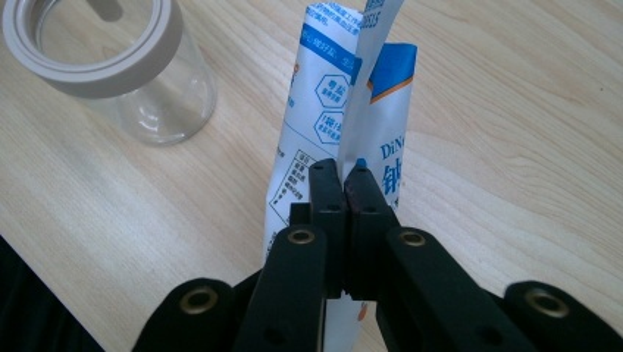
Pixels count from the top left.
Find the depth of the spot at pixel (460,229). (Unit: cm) ~22.6 centimetres
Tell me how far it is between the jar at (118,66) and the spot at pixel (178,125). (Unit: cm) ~7.0 centimetres
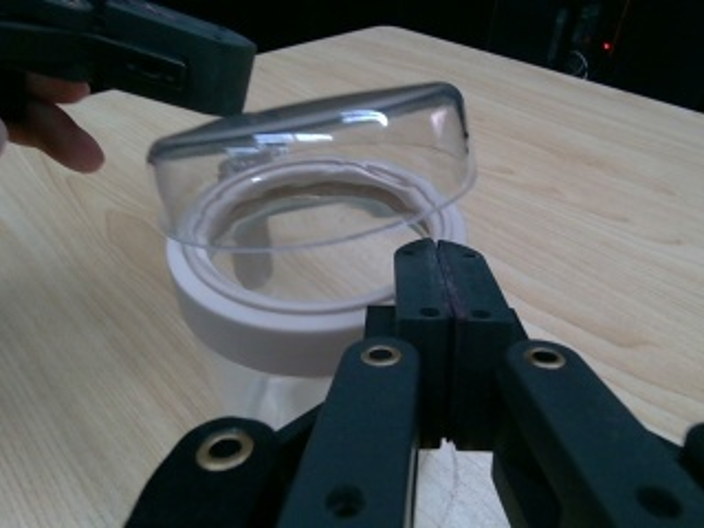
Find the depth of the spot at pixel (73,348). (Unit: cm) ~22.0 centimetres
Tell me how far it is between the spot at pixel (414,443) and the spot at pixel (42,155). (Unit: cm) ~39.2 centimetres
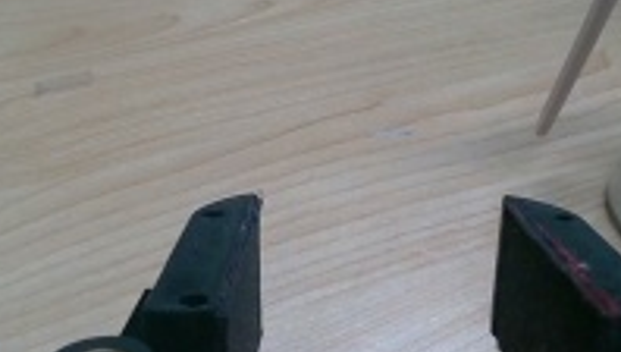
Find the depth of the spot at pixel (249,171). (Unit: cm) ~23.3 centimetres
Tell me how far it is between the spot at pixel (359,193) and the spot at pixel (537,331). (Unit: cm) ~14.4 centimetres
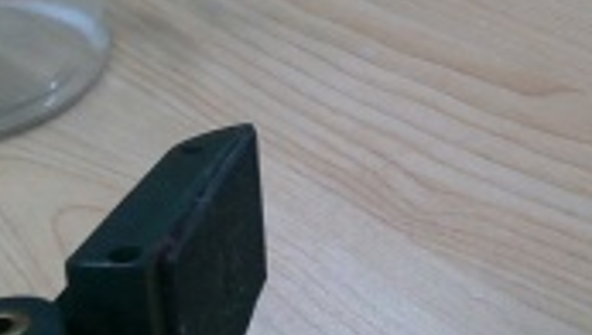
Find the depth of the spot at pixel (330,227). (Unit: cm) ~18.3 centimetres
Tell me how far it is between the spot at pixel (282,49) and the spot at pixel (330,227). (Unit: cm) ~8.0 centimetres
